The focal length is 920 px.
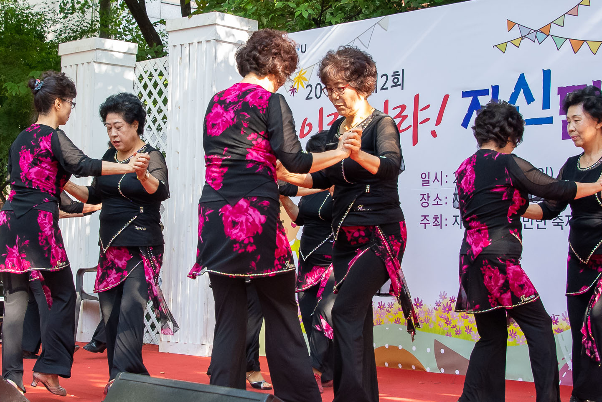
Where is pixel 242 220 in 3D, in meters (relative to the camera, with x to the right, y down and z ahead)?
(-0.23, 0.08, 3.61)

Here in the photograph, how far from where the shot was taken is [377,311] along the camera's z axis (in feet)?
21.8

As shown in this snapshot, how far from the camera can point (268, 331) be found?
3.66 metres

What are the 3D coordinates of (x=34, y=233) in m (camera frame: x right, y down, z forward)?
(-1.39, 0.17, 4.71)

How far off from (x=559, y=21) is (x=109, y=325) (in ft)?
10.7

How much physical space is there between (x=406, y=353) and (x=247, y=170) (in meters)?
3.29

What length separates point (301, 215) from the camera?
17.9 ft

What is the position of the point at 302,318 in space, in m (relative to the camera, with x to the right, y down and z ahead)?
(0.01, 0.80, 6.31)

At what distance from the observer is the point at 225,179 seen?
144 inches

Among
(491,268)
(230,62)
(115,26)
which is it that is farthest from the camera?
(115,26)

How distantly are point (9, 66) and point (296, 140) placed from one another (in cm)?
953

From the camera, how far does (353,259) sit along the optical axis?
3934mm

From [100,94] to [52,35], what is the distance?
21.4 ft

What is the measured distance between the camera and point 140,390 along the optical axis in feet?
8.26

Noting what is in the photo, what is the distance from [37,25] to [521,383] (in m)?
10.4

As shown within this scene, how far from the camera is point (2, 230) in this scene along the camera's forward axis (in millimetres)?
4763

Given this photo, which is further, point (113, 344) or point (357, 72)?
point (113, 344)

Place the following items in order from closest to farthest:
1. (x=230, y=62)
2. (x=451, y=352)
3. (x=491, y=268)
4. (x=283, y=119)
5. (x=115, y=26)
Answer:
1. (x=283, y=119)
2. (x=491, y=268)
3. (x=451, y=352)
4. (x=230, y=62)
5. (x=115, y=26)

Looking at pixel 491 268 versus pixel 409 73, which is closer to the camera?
pixel 491 268

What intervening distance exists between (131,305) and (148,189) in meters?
0.62

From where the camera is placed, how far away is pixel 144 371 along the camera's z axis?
4.94 m

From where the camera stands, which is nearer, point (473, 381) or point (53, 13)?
point (473, 381)

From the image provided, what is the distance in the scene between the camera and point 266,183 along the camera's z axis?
3.67 metres
